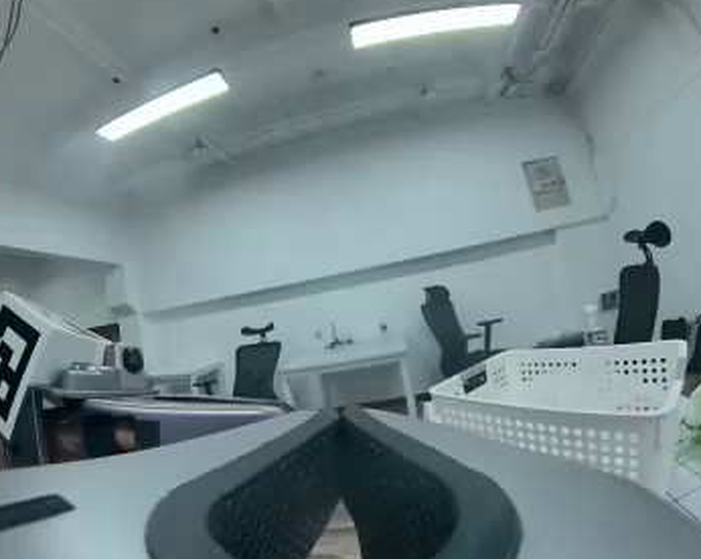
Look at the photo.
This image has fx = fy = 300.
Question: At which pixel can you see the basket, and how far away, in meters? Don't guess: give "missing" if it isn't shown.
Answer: column 582, row 402, 0.48 metres

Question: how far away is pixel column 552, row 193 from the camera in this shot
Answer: 2.86 metres

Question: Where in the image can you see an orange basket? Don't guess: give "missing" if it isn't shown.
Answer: missing

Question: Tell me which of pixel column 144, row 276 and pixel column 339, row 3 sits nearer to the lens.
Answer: Pixel column 339, row 3

